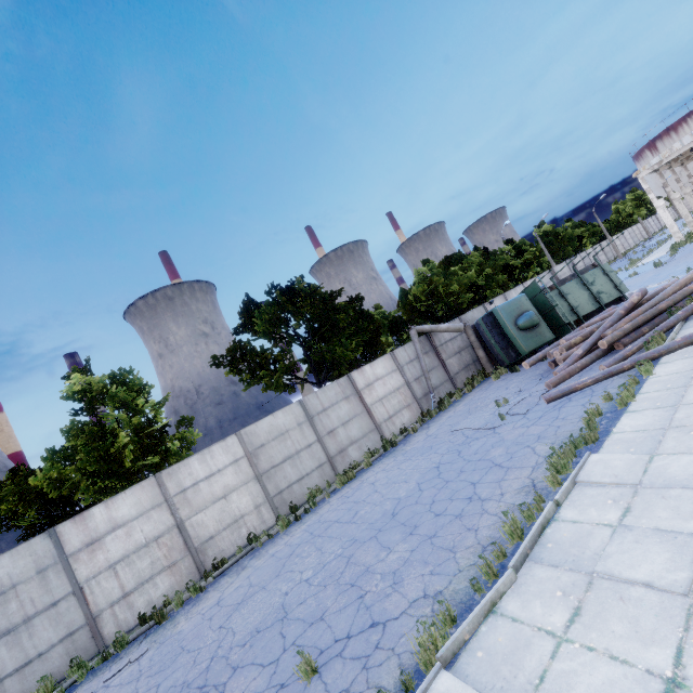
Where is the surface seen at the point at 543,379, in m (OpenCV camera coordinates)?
(7.85, 1.32, 13.84)

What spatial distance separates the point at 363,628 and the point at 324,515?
19.4ft

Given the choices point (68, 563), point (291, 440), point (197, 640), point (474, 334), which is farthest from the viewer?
point (474, 334)

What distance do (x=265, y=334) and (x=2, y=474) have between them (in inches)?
3287

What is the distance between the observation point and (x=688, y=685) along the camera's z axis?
303 cm

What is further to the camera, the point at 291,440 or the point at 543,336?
the point at 543,336

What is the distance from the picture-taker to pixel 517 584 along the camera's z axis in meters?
4.97

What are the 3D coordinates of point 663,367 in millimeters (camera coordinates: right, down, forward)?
(8605, 574, 9414)

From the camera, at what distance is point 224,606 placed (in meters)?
8.73

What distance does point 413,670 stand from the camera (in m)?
4.48

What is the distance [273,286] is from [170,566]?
1248 cm

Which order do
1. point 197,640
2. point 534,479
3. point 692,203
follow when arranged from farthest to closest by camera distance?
point 692,203 → point 197,640 → point 534,479

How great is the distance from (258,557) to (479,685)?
8561 millimetres

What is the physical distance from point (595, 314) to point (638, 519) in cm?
1796

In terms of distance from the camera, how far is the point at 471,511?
7.33 m

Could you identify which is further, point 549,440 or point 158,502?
point 158,502

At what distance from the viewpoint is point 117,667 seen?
8.44m

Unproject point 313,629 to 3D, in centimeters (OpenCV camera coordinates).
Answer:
(-59, 508, 622)

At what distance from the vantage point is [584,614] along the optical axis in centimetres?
408

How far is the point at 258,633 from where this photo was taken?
692 cm

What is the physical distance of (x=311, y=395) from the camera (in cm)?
1542

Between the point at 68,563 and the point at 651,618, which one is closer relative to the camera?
the point at 651,618

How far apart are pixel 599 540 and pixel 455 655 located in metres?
2.59
